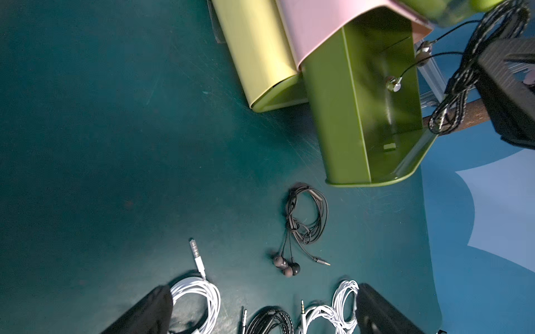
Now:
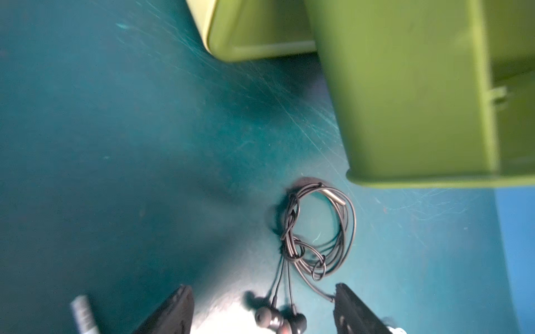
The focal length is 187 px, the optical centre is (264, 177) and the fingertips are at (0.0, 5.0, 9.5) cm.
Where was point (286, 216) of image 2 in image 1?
[289, 205]
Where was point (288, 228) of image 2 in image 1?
[290, 212]
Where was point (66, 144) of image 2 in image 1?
[182, 159]
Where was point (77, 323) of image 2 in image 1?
[193, 252]
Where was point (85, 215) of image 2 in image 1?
[191, 198]
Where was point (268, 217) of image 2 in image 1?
[278, 205]
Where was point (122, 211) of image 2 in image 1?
[208, 197]
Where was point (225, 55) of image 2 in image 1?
[259, 110]
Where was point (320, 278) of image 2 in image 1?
[307, 243]
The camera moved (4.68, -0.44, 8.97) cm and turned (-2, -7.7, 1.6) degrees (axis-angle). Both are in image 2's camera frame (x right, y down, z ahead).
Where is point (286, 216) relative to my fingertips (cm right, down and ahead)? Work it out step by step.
In image 1: (289, 205)
Lens distortion: small
Corrected for the turn = (289, 205) rotated by (2, 7.7, -1.6) degrees = (316, 198)
Parallax in x = 316 − 286 = 30 px
Pixels from centre = 316 − 264 = 52 px
Depth = (focal length × move right − pixels from centre × move ahead) ÷ parallax = (187 × 4.68 − 52 × 8.97) ÷ 30 = (875.16 − 466.44) ÷ 30 = 408.72 ÷ 30 = 13.6 cm
Right of the camera ≈ 1.6 cm
Down from the camera ≈ 2.6 cm
From the fingertips = (right, down, depth) − fingertips = (1.6, 2.6, 13.6) − (0.0, 5.0, 9.5) = (1.6, -2.4, 4.1) cm
Would closing now pinch that exact spot? no
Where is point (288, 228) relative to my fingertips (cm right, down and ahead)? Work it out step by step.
In image 1: (290, 212)
Lens distortion: small
Corrected for the turn = (290, 212) rotated by (2, 7.7, -1.6) degrees = (317, 205)
Parallax in x = 317 − 288 = 29 px
Pixels from centre = 317 − 264 = 53 px
Depth = (focal length × move right − pixels from centre × move ahead) ÷ parallax = (187 × 4.68 − 53 × 8.97) ÷ 29 = (875.16 − 475.41) ÷ 29 = 399.75 ÷ 29 = 13.8 cm
Right of the camera ≈ 1.7 cm
Down from the camera ≈ 3.5 cm
From the fingertips = (right, down, depth) − fingertips = (1.7, 3.5, 13.8) − (0.0, 5.0, 9.5) = (1.7, -1.5, 4.3) cm
Would closing now pinch that exact spot? no
